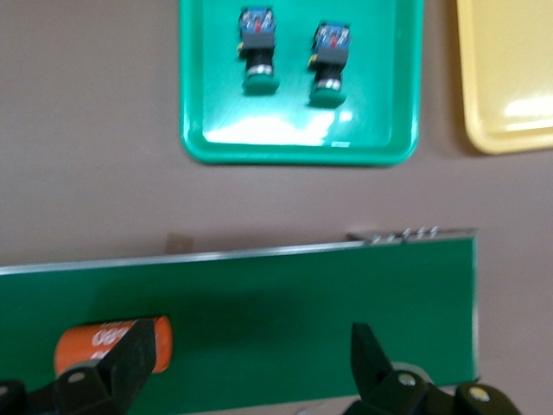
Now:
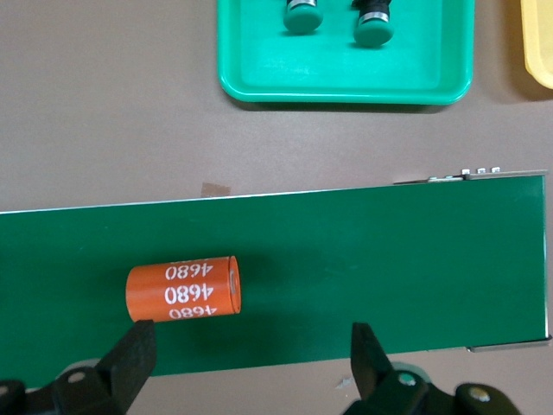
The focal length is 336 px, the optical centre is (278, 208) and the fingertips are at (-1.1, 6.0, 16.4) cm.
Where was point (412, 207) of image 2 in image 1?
[354, 269]
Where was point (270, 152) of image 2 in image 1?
[232, 206]
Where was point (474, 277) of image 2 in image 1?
[411, 331]
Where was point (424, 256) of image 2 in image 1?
[365, 312]
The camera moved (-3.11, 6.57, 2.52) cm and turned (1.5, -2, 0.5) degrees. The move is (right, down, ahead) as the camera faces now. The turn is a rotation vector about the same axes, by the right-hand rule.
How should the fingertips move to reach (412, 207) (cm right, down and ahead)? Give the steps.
In image 1: (354, 269)
Lens distortion: small
Without the rotation = (354, 269) rotated by (-1.5, 2, -0.5) degrees = (367, 278)
Shift in y = 278 − 207 = 71 px
Pixels from centre = 278 − 208 = 70 px
Depth = (focal length × move down − pixels from centre × move ahead) ÷ shift = (336 × 6.57 − 70 × 2.52) ÷ 71 = (2207.52 − 176.4) ÷ 71 = 2031.12 ÷ 71 = 28.6 cm
Right of the camera = (x − centre x) × depth ÷ focal length = (412 − 278) × 28.6 ÷ 336 = 11.4 cm
Down from the camera = (y − centre y) × depth ÷ focal length = (207 − 208) × 28.6 ÷ 336 = -0.1 cm
Offset = (right, down, depth) − fingertips = (11.4, -0.1, 28.6) − (-1.1, 6.0, 16.4) = (12.5, -6.1, 12.2) cm
Between the fingers? no
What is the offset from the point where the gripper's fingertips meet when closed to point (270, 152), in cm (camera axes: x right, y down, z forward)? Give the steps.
In image 1: (232, 206)
Lens distortion: small
Without the rotation = (232, 206) rotated by (-1.5, 2, -0.5) degrees = (244, 215)
Shift in y = 215 − 152 = 63 px
Pixels from centre = 215 − 208 = 7 px
Depth = (focal length × move down − pixels from centre × move ahead) ÷ shift = (336 × 6.57 − 7 × 2.52) ÷ 63 = (2207.52 − 17.64) ÷ 63 = 2189.88 ÷ 63 = 34.8 cm
Right of the camera = (x − centre x) × depth ÷ focal length = (270 − 278) × 34.8 ÷ 336 = -0.8 cm
Down from the camera = (y − centre y) × depth ÷ focal length = (152 − 208) × 34.8 ÷ 336 = -5.8 cm
Offset = (right, down, depth) − fingertips = (-0.8, -5.8, 34.8) − (-1.1, 6.0, 16.4) = (0.3, -11.8, 18.4) cm
Between the fingers? no
